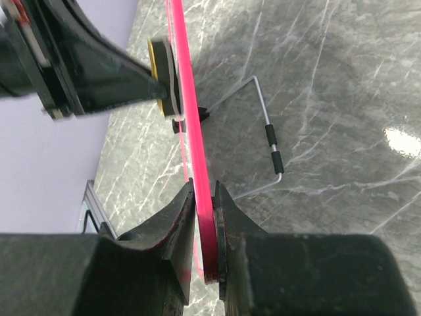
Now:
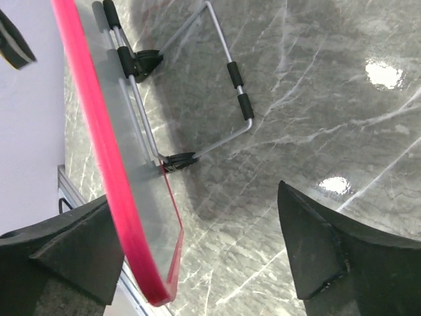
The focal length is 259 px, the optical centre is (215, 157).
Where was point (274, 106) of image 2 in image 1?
[293, 161]
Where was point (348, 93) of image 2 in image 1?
[354, 160]
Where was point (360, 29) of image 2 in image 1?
[366, 114]
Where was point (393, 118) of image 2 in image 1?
[387, 185]
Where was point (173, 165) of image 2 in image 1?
hidden
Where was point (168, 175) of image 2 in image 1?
hidden
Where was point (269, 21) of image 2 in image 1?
[297, 94]
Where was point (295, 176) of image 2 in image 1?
[303, 221]
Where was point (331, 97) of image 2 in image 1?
[339, 161]
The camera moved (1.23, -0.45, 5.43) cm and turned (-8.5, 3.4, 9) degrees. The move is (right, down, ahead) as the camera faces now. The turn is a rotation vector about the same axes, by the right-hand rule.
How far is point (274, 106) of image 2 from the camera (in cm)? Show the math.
In image 1: (293, 161)
Lens distortion: small
Without the rotation = (293, 161) rotated by (8.5, -3.4, -9) degrees = (274, 112)
Parallax in y = 112 − 106 = 6 px, too small to triangulate
Depth by eye ≈ 24.4 cm
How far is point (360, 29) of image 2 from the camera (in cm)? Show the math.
In image 1: (366, 114)
Lens distortion: small
Without the rotation = (366, 114) rotated by (8.5, -3.4, -9) degrees = (340, 53)
Parallax in y = 53 − 29 = 24 px
Pixels from centre = 53 − 157 = -104 px
Depth = (focal length × move down − pixels from centre × move ahead) ÷ parallax = (259 × (-0.45) − (-104) × 5.43) ÷ 24 = (-116.55 − (-564.72)) ÷ 24 = 448.17 ÷ 24 = 18.7 cm
